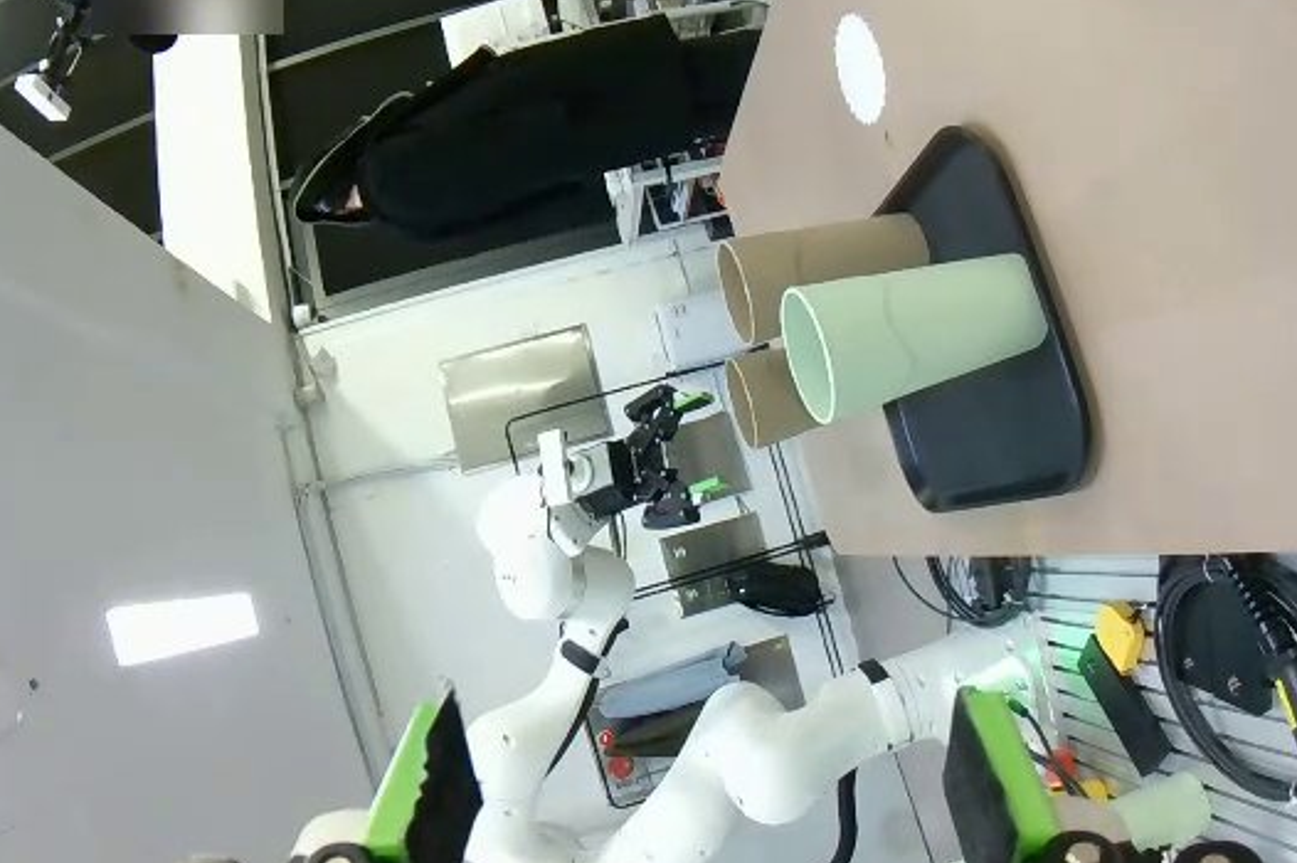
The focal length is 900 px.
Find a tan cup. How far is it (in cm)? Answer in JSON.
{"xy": [760, 267], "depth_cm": 65.3}
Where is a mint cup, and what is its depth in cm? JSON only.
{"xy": [869, 341], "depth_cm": 51.0}
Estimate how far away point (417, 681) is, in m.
4.083
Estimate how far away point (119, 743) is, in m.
1.936
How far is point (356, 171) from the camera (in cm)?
241.1
